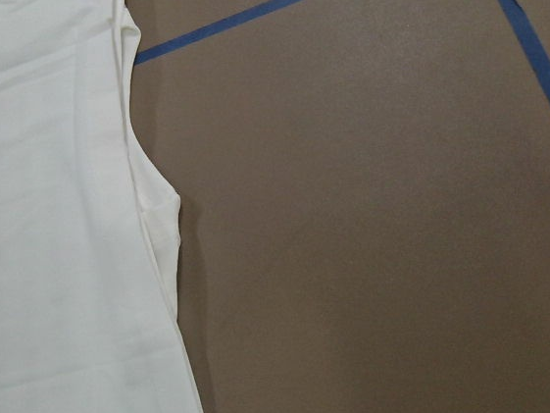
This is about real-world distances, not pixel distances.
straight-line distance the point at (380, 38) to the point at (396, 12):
0.021 m
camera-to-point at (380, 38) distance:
0.283 m
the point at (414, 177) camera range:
0.253 m
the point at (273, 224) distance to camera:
0.266 m
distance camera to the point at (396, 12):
0.286 m
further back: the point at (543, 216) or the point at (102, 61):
the point at (102, 61)
